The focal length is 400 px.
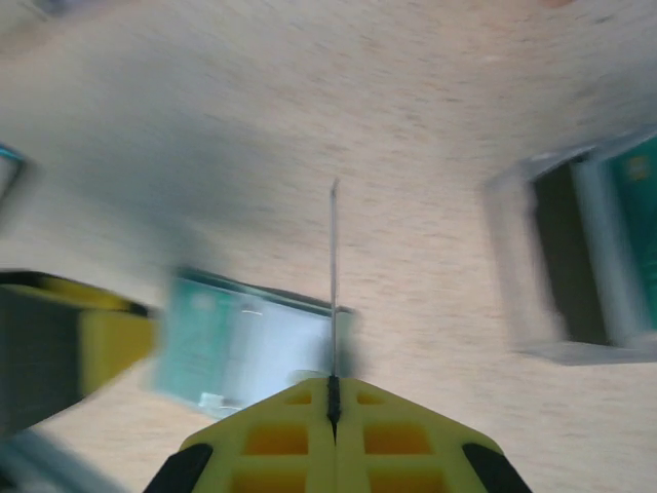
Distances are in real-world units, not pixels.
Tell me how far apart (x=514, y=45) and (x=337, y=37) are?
12.1cm

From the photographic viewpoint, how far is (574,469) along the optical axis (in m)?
0.22

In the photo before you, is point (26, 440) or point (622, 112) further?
point (26, 440)

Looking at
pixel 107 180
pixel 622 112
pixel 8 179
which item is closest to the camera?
pixel 8 179

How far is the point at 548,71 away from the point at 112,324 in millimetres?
273

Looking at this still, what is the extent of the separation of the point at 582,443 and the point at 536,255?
10.8cm

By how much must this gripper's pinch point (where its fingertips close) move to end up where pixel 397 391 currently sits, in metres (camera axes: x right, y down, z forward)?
(0.043, 0.057, 0.167)

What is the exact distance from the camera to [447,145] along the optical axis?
0.26 meters

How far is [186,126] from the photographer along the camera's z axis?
33.4 cm

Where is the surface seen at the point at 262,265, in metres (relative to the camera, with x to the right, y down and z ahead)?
(-0.050, 0.011, 0.300)

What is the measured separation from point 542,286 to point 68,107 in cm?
43.8

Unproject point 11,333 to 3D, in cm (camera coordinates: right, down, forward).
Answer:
(-11.7, 3.0, 14.6)

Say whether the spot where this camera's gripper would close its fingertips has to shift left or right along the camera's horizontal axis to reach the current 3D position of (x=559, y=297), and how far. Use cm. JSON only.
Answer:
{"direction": "right", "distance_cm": 12.2}

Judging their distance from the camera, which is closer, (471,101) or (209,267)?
(471,101)

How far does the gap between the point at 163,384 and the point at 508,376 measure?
24.7cm

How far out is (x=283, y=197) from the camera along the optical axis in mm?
298

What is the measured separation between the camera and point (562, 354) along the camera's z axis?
22.9 centimetres

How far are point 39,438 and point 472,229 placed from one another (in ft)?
1.38

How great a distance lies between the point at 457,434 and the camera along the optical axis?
66mm

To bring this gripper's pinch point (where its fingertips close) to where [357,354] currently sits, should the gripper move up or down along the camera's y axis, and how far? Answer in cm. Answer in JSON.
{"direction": "down", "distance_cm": 3.5}

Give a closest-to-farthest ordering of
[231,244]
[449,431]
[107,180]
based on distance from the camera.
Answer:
[449,431]
[231,244]
[107,180]

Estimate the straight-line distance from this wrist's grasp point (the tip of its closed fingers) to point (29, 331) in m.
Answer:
0.13

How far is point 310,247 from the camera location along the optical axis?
288mm

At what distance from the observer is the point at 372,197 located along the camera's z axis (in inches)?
10.81

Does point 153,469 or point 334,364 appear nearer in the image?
point 334,364

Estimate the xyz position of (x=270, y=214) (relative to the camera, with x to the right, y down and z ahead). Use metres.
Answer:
(-0.044, -0.027, 0.301)

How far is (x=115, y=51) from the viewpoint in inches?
14.52
